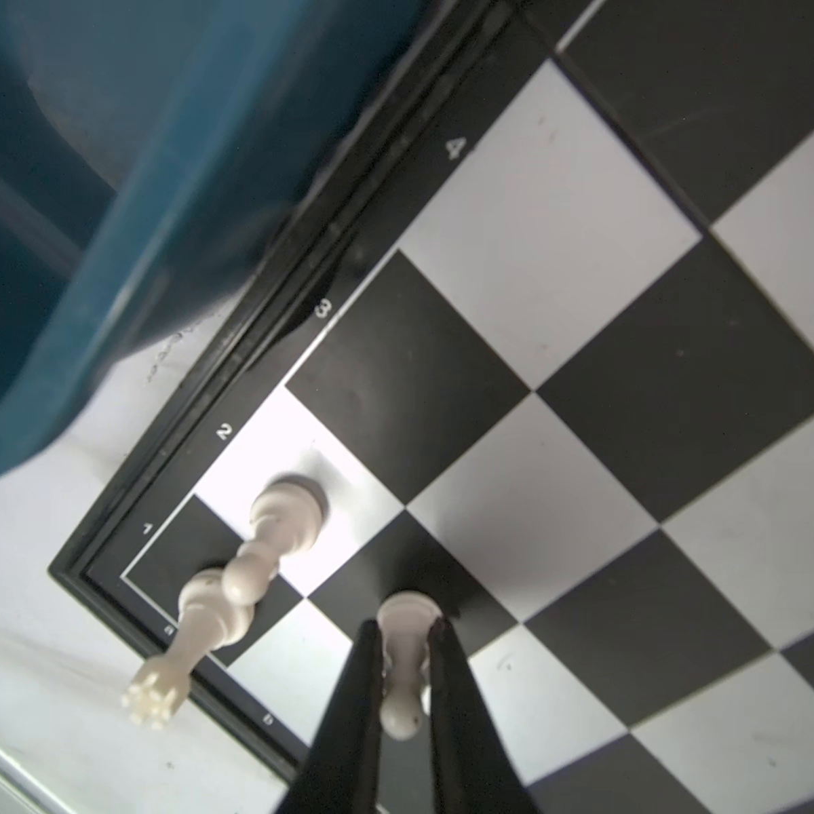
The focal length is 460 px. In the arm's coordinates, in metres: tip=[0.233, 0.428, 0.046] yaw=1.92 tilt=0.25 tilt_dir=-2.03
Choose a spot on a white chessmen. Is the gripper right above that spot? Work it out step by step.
White chessmen: at (407, 614)
Spot straight below the gripper: (397, 646)
Offset right in the picture ~ 0.001 m
Offset up in the picture ~ 0.003 m
Picture right, in the arm's axes = (cos(yaw), sin(yaw)) = (cos(1.92), sin(1.92)) = (-0.342, 0.940)
Picture up, in the arm's axes = (-sin(yaw), cos(yaw)) = (-0.940, -0.342)
Move = offset right * picture right + offset up * picture up = 0.001 * (-0.342, 0.940) + 0.003 * (-0.940, -0.342) = (-0.003, 0.000) m
New position = tip + move = (0.233, 0.428) + (-0.003, 0.000) = (0.230, 0.428) m
Length of the move = sqrt((-0.003)**2 + 0.000**2) = 0.003 m
Lined up (within 0.02 m)? 0.003 < 0.02, so yes
